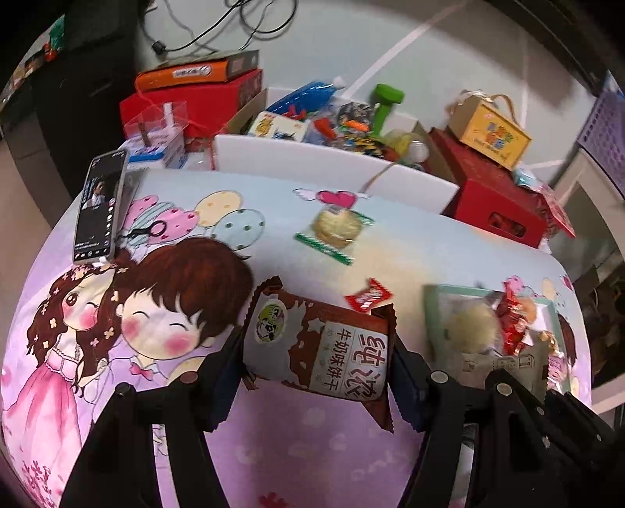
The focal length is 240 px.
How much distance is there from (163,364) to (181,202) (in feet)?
0.677

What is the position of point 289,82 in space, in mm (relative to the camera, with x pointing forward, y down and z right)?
(480, -479, -57)

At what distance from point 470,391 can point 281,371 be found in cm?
7.8

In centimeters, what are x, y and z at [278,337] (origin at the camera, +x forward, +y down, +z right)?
(9.8, 2.9, -1.4)

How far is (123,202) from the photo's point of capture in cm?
26.0

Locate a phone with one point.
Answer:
(100, 205)

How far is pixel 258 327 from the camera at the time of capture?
10.1 cm

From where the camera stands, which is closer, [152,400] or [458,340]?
[152,400]

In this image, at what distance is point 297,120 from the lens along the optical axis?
0.459m

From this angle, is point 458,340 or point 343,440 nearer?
point 343,440

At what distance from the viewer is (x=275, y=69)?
449mm

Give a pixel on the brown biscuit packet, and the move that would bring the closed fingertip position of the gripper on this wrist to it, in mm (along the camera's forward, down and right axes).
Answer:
[318,352], offset (-36, -1, 3)

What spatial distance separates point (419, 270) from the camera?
276 millimetres

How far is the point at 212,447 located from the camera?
0.476 ft

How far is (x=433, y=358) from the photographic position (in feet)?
0.700

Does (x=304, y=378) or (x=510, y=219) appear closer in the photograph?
(x=304, y=378)

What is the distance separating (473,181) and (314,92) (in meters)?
0.388

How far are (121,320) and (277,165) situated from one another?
30.4cm

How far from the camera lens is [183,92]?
333 millimetres

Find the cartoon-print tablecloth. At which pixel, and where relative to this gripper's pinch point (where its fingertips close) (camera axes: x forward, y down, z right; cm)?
(164, 297), offset (7.4, -0.6, -14.5)
